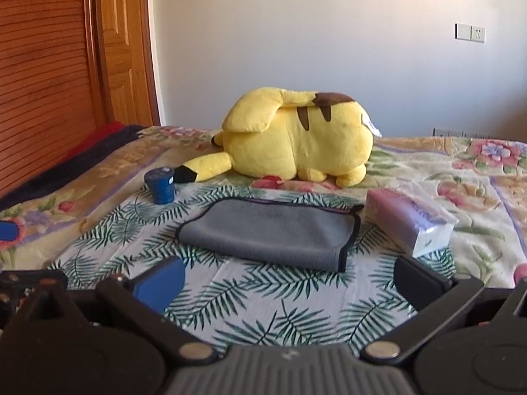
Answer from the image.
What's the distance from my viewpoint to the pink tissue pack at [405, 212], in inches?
It's 19.7 inches away.
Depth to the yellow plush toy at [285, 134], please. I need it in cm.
About 77.4 centimeters.
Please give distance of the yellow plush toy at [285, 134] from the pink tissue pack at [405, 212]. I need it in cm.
Around 37.8 centimeters.
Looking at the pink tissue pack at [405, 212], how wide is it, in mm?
I'd put it at 99 millimeters.
